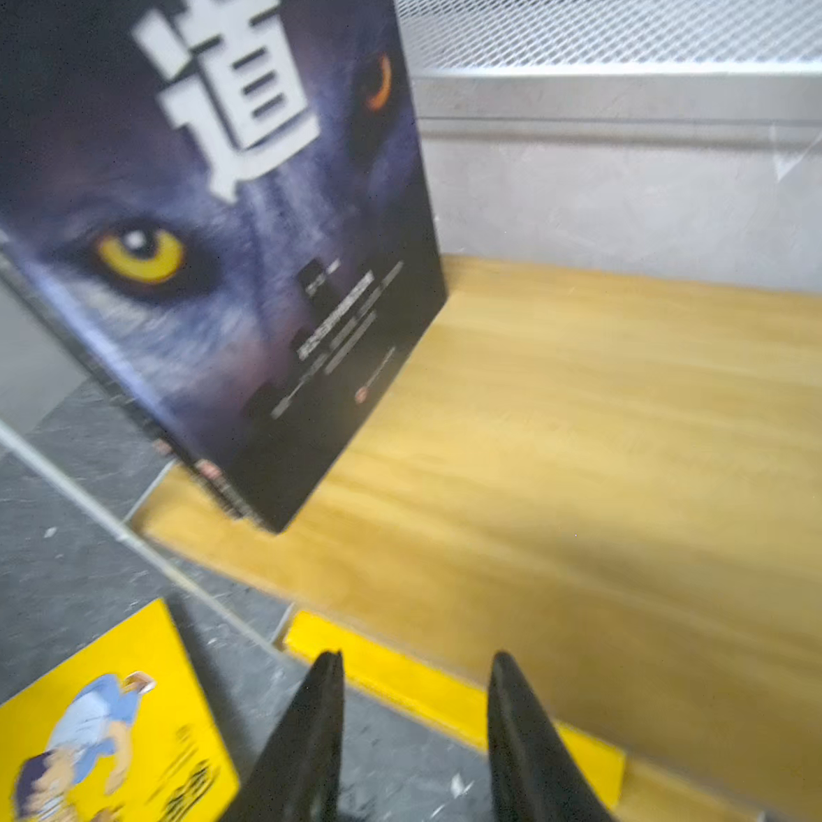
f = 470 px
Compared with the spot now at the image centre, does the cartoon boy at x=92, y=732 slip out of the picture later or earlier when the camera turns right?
Earlier.
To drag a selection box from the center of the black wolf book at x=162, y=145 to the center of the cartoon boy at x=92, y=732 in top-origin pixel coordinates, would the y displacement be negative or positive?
Positive.
